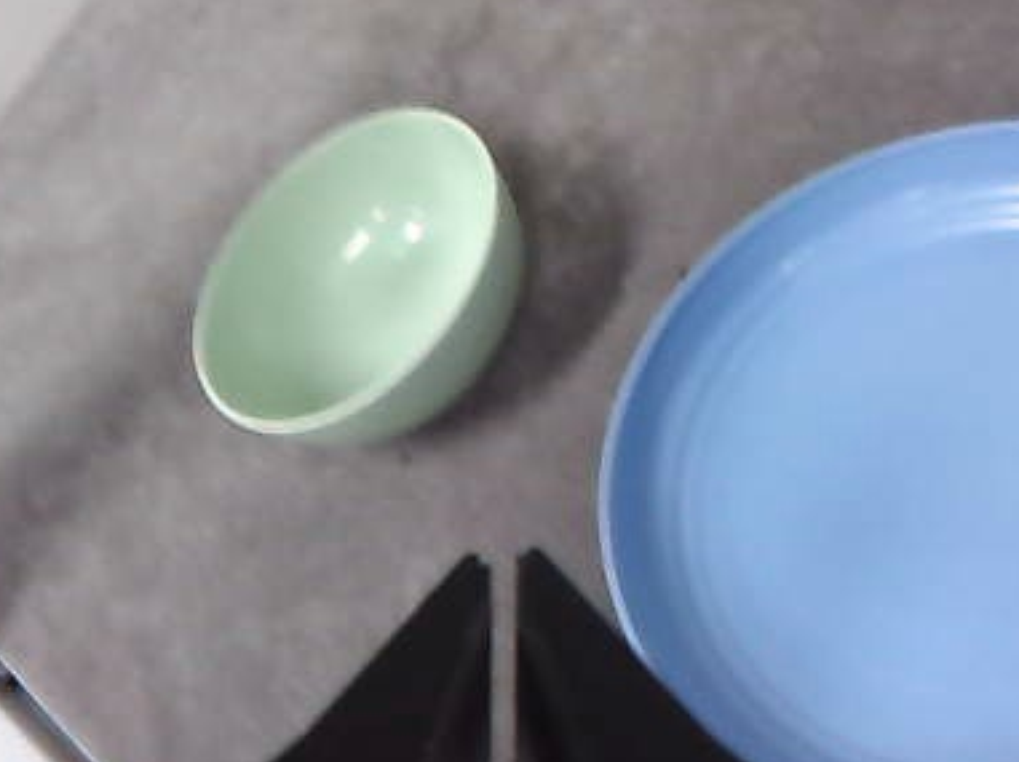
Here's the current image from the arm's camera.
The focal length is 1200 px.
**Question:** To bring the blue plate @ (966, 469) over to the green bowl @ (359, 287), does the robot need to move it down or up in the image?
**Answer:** up

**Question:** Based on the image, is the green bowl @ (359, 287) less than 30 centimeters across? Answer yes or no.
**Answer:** yes

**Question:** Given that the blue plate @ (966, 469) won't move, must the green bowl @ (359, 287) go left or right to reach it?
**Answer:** right

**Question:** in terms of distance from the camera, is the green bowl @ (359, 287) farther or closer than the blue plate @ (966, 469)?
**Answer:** farther

